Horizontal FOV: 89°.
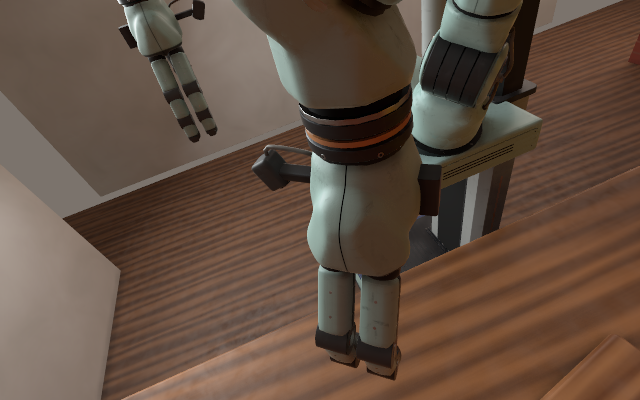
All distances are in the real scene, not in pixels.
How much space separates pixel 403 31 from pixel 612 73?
129.31 inches

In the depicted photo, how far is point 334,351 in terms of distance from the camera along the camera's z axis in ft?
0.751

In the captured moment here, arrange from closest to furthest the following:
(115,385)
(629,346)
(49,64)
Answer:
1. (629,346)
2. (115,385)
3. (49,64)

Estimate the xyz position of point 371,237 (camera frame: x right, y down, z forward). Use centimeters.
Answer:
(2.7, 2.0, 17.5)

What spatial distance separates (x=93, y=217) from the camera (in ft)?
8.687

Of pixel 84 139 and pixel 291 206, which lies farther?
pixel 84 139

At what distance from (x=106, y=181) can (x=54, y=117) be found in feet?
1.999

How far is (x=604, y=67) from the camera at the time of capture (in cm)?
254.6

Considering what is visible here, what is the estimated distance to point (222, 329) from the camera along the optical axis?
1673 mm

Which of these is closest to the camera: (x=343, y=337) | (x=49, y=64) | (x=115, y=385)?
(x=343, y=337)

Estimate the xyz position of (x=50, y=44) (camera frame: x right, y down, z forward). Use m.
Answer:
(-1.736, -1.002, 2.116)

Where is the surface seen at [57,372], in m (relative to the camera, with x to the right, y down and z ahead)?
(-1.106, 0.727, 1.384)

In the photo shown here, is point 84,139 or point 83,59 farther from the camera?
point 84,139

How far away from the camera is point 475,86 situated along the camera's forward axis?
0.538 metres

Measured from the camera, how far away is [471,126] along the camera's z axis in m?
0.629

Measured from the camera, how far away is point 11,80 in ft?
7.090

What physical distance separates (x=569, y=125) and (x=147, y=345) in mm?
2872

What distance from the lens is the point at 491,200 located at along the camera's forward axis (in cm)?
102.2

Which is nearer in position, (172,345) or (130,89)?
(172,345)

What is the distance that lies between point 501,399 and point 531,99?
2.606 meters

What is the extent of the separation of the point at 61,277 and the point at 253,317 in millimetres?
961

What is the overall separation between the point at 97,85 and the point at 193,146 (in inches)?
30.96

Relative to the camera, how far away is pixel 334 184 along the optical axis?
0.178 metres
